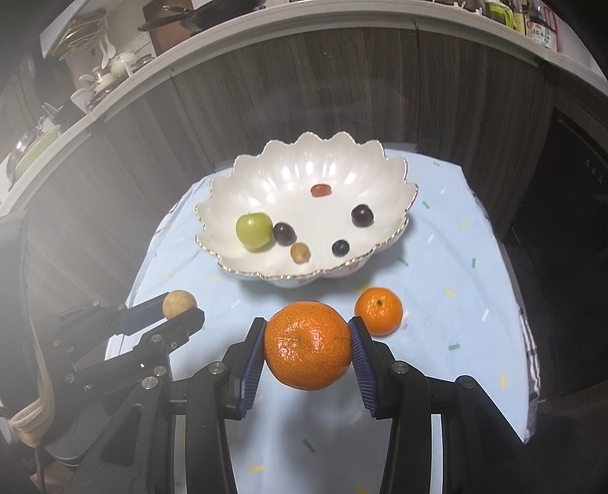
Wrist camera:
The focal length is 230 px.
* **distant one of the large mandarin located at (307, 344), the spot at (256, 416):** The spot at (256, 416).
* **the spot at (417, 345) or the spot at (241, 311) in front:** The spot at (417, 345).
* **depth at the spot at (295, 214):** 0.335 m.
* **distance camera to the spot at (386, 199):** 0.291 m.
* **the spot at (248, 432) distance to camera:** 0.178 m.
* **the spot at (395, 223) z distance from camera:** 0.238 m.
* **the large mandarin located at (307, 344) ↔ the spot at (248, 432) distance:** 0.163 m.
